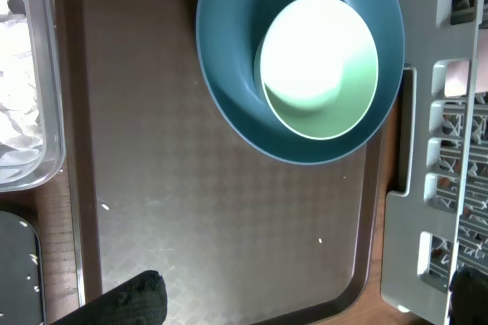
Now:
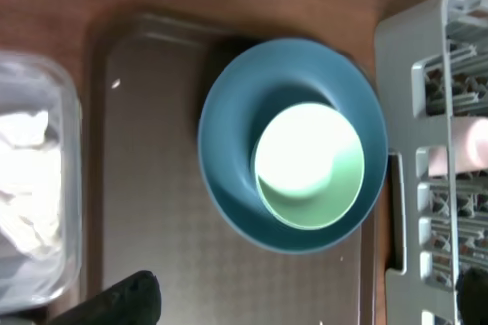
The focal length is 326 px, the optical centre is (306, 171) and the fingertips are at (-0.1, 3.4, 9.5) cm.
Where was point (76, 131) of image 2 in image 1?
out of view
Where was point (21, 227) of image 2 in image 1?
out of view
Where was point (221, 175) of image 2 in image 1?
[222, 76]
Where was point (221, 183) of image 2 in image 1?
[222, 85]
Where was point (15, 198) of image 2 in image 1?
out of view
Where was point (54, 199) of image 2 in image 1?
[29, 84]
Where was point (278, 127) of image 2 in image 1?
[286, 23]
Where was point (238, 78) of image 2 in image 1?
out of view
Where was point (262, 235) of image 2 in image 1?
[267, 144]
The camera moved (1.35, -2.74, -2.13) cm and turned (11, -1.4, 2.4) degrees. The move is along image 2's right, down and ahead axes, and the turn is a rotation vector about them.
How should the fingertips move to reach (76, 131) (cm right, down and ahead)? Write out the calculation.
Match in image 1: out of view, so can't triangulate
Depth by eye ≈ 25.4 cm
Right of the camera ≈ -18.2 cm
Down from the camera ≈ -3.2 cm
Offset = (right, down, depth) − fingertips = (-18.2, -3.2, 25.4) − (-0.1, 3.4, 9.5) = (-18.1, -6.6, 15.9) cm
Between the fingers? no
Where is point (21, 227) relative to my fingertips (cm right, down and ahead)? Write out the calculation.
Match in image 1: out of view, so can't triangulate
Depth by eye ≈ 22.5 cm
Right of the camera ≈ -20.0 cm
Down from the camera ≈ 3.9 cm
Offset = (right, down, depth) − fingertips = (-20.0, 3.9, 22.5) − (-0.1, 3.4, 9.5) = (-19.9, 0.5, 13.0) cm
Between the fingers? no
